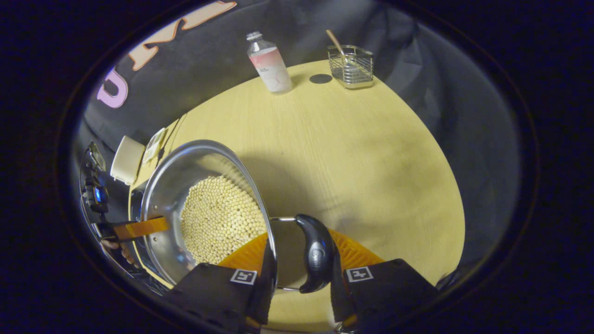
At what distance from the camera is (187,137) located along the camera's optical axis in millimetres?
341

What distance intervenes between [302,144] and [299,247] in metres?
0.173

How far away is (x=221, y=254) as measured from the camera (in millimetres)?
164

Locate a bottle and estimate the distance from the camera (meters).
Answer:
[270, 65], 0.222 meters

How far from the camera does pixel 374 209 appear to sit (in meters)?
0.173

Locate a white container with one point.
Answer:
(126, 160)

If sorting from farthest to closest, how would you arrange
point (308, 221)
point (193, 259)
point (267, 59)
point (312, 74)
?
point (312, 74)
point (267, 59)
point (193, 259)
point (308, 221)

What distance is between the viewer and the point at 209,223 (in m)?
0.195

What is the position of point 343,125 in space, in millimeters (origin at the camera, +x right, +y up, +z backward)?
(77, 87, -235)

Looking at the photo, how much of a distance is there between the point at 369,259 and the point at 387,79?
64.9cm

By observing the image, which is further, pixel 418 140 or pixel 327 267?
pixel 418 140

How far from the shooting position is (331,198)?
19.3cm

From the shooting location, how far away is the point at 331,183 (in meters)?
0.202

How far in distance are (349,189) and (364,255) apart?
0.388ft

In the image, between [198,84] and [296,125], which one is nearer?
[296,125]

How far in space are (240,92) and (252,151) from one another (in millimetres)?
269

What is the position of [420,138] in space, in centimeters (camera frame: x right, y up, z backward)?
(21.4, 6.4, -19.0)

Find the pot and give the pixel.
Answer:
(169,185)

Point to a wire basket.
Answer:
[351,65]

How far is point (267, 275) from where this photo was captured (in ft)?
0.222

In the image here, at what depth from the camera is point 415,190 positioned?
165 mm
